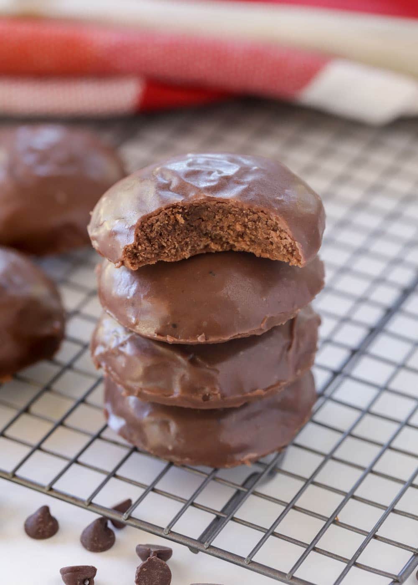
distance from camera to the spot at <161, 170>?
0.319 m
distance from camera to the chocolate chip at <153, 551>?
0.322 m
distance from camera to the bitten cookie at <207, 212>?
0.312 m
distance from camera to the stack of chocolate cookie at <208, 308>?
0.314 m
